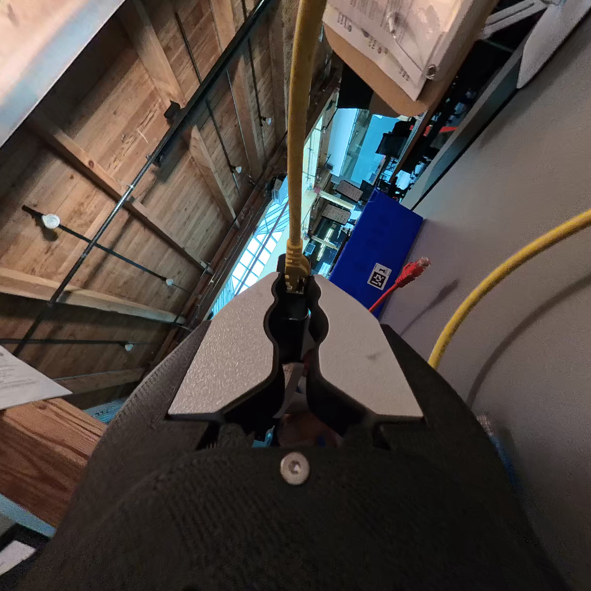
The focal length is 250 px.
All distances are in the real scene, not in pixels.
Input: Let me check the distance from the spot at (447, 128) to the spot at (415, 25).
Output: 3.02 metres.
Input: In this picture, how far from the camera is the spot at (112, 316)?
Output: 3.75 metres.
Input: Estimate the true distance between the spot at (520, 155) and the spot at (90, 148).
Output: 3.41 metres.
